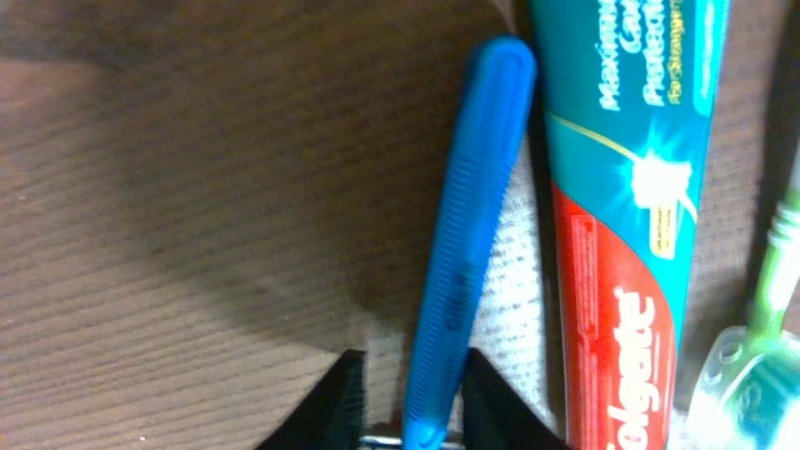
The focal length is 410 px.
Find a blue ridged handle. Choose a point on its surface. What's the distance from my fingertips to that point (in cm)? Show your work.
Where the fingertips would meet: pixel (398, 369), depth ≈ 9.5 cm
Blue ridged handle: pixel (456, 250), depth ≈ 7.5 cm
Ahead = object depth - fingertip depth = 7.5 - 9.5 = -2.0 cm
Right of the fingertips ≈ 1.1 cm
Down from the fingertips ≈ -2.9 cm
Distance = √(ahead² + right² + down²) = √((-2.0)² + 1.1² + (-2.9)²) = 3.7 cm
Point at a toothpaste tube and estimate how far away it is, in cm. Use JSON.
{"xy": [625, 225], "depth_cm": 7.0}
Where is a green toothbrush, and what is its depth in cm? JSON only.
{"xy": [763, 311], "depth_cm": 9.2}
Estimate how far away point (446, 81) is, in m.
0.075
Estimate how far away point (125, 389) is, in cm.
10.8
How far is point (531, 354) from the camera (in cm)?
10.3
